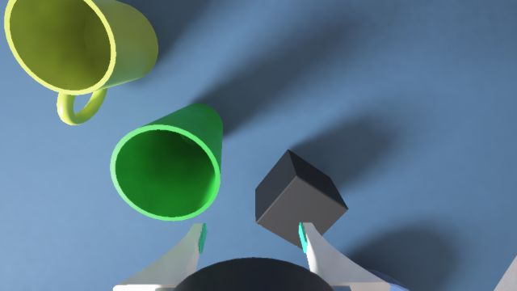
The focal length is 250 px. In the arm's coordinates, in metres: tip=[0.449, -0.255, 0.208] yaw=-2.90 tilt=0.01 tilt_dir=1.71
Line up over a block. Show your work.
Block: pixel (296, 199)
Spot straight below the gripper: (253, 151)
Offset right in the image: about 0.040 m
Offset up in the image: about -0.020 m
Image right, in the arm's axes = (cos(yaw), sin(yaw)) = (cos(-2.90), sin(-2.90)) = (-0.971, -0.239)
Image up, in the arm's axes = (-sin(yaw), cos(yaw)) = (0.239, -0.971)
Move = offset right * image right + offset up * image up = 0.040 * (-0.971, -0.239) + (-0.020) * (0.239, -0.971) = (-0.044, 0.010) m
Goal = tip + move = (0.449, -0.255) + (-0.044, 0.010) = (0.405, -0.245) m
Length of the move = sqrt((-0.044)^2 + 0.010^2) = 0.045 m
Already lined up (within 0.02 m)? 0.045 >= 0.02, so no
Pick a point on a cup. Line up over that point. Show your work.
Cup: pixel (171, 164)
Spot straight below the gripper: (253, 151)
Offset right in the image: about -0.074 m
Offset up in the image: about 0.008 m (as if seen from straight overhead; perspective puts the point's pixel below the landing spot)
Image right, in the arm's axes = (cos(yaw), sin(yaw)) = (cos(-2.90), sin(-2.90)) = (-0.971, -0.239)
Image up, in the arm's axes = (-sin(yaw), cos(yaw)) = (0.239, -0.971)
Move = offset right * image right + offset up * image up = -0.074 * (-0.971, -0.239) + 0.008 * (0.239, -0.971) = (0.074, 0.010) m
Goal = tip + move = (0.449, -0.255) + (0.074, 0.010) = (0.523, -0.245) m
Length of the move = sqrt(0.074^2 + 0.010^2) = 0.075 m
Already lined up (within 0.02 m)? 0.075 >= 0.02, so no
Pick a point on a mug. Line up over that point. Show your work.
Mug: pixel (80, 48)
Spot straight below the gripper: (253, 151)
Offset right in the image: about -0.156 m
Offset up in the image: about 0.106 m
Image right, in the arm's axes = (cos(yaw), sin(yaw)) = (cos(-2.90), sin(-2.90)) = (-0.971, -0.239)
Image up, in the arm's axes = (-sin(yaw), cos(yaw)) = (0.239, -0.971)
Move = offset right * image right + offset up * image up = -0.156 * (-0.971, -0.239) + 0.106 * (0.239, -0.971) = (0.177, -0.066) m
Goal = tip + move = (0.449, -0.255) + (0.177, -0.066) = (0.626, -0.321) m
Length of the move = sqrt(0.177^2 + (-0.066)^2) = 0.189 m
Already lined up (within 0.02 m)? 0.189 >= 0.02, so no
